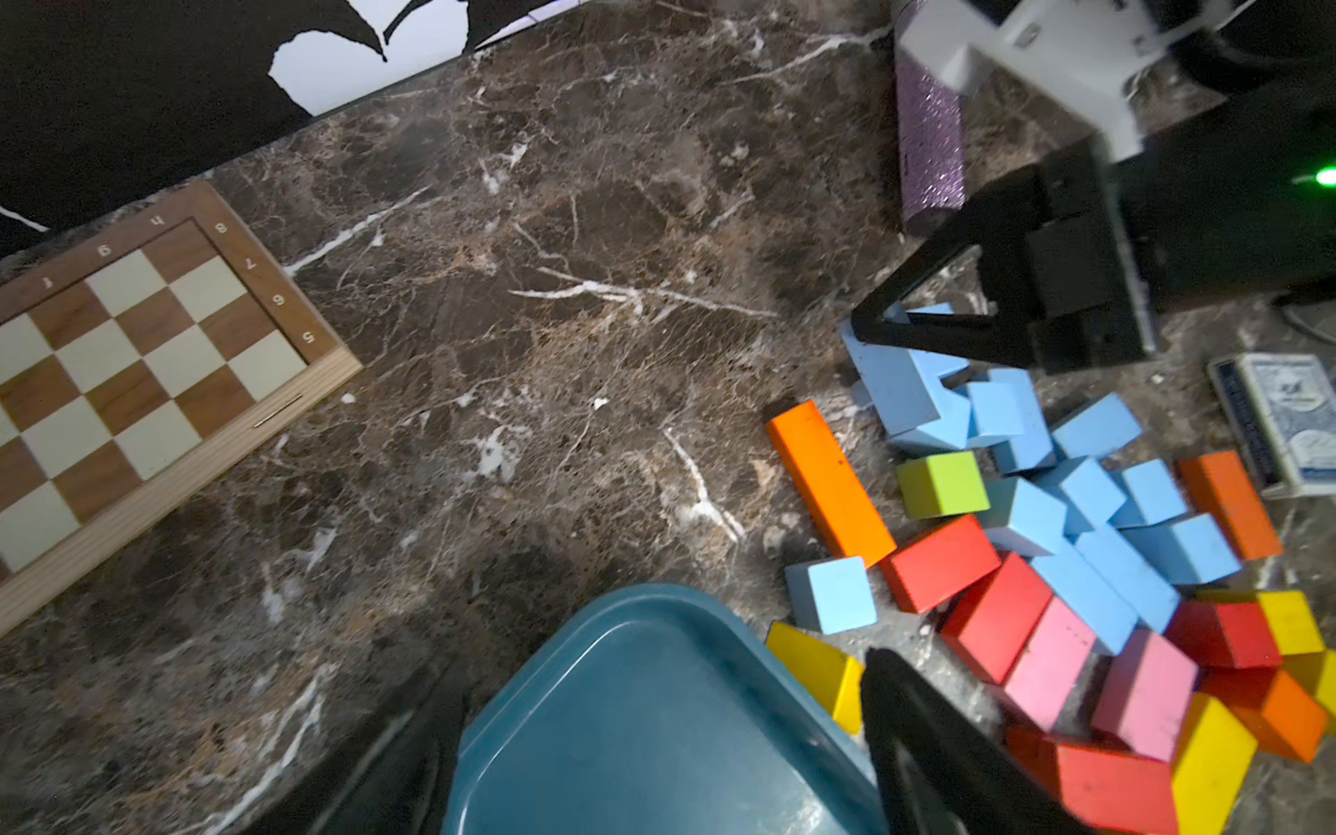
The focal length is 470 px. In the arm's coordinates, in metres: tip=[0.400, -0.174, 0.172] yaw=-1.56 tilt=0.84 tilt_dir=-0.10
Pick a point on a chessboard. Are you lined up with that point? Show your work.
Chessboard: at (169, 349)
Spot straight below the gripper: (621, 626)
Offset right in the picture ≈ -0.217 m
Offset up in the picture ≈ 0.116 m
Picture right, in the arm's axes = (cos(yaw), sin(yaw)) = (cos(-1.56), sin(-1.56)) = (0.011, -1.000)
Picture up, in the arm's axes = (-sin(yaw), cos(yaw)) = (1.000, 0.011)
Move = offset right × picture right + offset up × picture up = -0.217 × (0.011, -1.000) + 0.116 × (1.000, 0.011) = (0.114, 0.218) m
New position = tip + move = (0.400, -0.174) + (0.114, 0.218) = (0.514, 0.044) m
Distance to move = √(0.114² + 0.218²) = 0.246 m
Lined up (within 0.02 m)? 0.246 ≥ 0.02, so no
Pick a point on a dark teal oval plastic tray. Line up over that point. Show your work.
Dark teal oval plastic tray: at (651, 728)
Spot straight below the gripper: (621, 626)
Offset right in the picture ≈ 0.016 m
Offset up in the picture ≈ -0.043 m
Picture right, in the arm's axes = (cos(yaw), sin(yaw)) = (cos(-1.56), sin(-1.56)) = (0.011, -1.000)
Picture up, in the arm's axes = (-sin(yaw), cos(yaw)) = (1.000, 0.011)
Move = offset right × picture right + offset up × picture up = 0.016 × (0.011, -1.000) + (-0.043) × (1.000, 0.011) = (-0.043, -0.016) m
New position = tip + move = (0.400, -0.174) + (-0.043, -0.016) = (0.357, -0.190) m
Distance to move = √((-0.043)² + (-0.016)²) = 0.046 m
Lined up before moving (within 0.02 m)? 0.046 ≥ 0.02, so no
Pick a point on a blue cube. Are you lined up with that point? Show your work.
Blue cube: at (828, 584)
Spot straight below the gripper: (621, 626)
Offset right in the picture ≈ 0.099 m
Offset up in the picture ≈ 0.017 m
Picture right, in the arm's axes = (cos(yaw), sin(yaw)) = (cos(-1.56), sin(-1.56)) = (0.011, -1.000)
Picture up, in the arm's axes = (-sin(yaw), cos(yaw)) = (1.000, 0.011)
Move = offset right × picture right + offset up × picture up = 0.099 × (0.011, -1.000) + 0.017 × (1.000, 0.011) = (0.018, -0.099) m
New position = tip + move = (0.400, -0.174) + (0.018, -0.099) = (0.418, -0.273) m
Distance to move = √(0.018² + (-0.099)²) = 0.101 m
Lined up (within 0.02 m)? 0.101 ≥ 0.02, so no
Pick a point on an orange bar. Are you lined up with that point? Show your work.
Orange bar: at (851, 526)
Spot straight below the gripper: (621, 626)
Offset right in the picture ≈ 0.123 m
Offset up in the picture ≈ 0.045 m
Picture right, in the arm's axes = (cos(yaw), sin(yaw)) = (cos(-1.56), sin(-1.56)) = (0.011, -1.000)
Picture up, in the arm's axes = (-sin(yaw), cos(yaw)) = (1.000, 0.011)
Move = offset right × picture right + offset up × picture up = 0.123 × (0.011, -1.000) + 0.045 × (1.000, 0.011) = (0.046, -0.123) m
New position = tip + move = (0.400, -0.174) + (0.046, -0.123) = (0.446, -0.297) m
Distance to move = √(0.046² + (-0.123)²) = 0.131 m
Lined up (within 0.02 m)? 0.131 ≥ 0.02, so no
